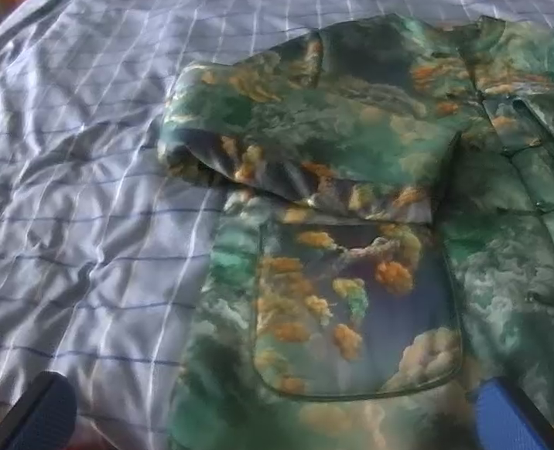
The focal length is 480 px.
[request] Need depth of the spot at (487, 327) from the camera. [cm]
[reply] Looking through the camera, the spot at (487, 327) is about 29.4 cm away.
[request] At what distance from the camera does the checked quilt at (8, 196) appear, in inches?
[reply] From the lens, the checked quilt at (8, 196) is about 19.9 in away.
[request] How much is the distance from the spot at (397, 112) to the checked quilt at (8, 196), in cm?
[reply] The distance separating the spot at (397, 112) and the checked quilt at (8, 196) is roughly 45.2 cm.
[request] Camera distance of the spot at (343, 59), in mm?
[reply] In this image, the depth of the spot at (343, 59) is roughly 548 mm.
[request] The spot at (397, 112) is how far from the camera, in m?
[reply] From where the picture was taken, the spot at (397, 112) is about 0.487 m away.
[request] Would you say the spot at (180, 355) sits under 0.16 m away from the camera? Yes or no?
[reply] no
